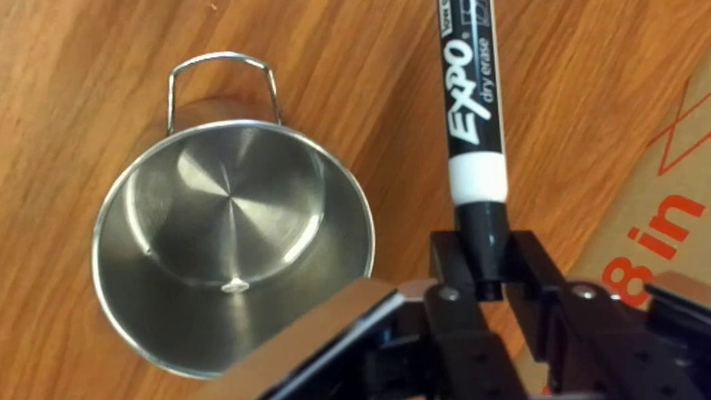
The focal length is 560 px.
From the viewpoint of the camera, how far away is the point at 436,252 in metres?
0.156

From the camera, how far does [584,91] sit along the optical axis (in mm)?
291

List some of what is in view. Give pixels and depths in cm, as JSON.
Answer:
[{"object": "marker", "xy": [472, 58], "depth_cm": 16.0}, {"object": "cup", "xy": [167, 309], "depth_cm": 23.4}]

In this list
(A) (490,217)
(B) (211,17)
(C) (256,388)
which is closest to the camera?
(C) (256,388)

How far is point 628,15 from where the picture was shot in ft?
0.926

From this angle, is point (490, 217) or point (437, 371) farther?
point (490, 217)

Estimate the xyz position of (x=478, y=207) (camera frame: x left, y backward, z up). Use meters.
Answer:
(-0.035, -0.157, -0.002)

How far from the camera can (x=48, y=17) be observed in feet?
0.743

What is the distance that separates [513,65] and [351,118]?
86 millimetres

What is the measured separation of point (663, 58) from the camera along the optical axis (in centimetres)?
29.6

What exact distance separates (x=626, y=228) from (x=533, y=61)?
0.374 feet

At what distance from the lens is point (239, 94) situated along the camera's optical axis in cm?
25.0

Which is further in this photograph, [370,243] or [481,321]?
[370,243]

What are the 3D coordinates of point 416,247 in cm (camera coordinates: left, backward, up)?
(-3.2, -29.6, -2.5)

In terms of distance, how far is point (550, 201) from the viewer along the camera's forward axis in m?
0.308

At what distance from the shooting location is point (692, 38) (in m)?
0.296

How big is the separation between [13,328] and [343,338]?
0.215 meters

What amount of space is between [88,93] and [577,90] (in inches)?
9.10
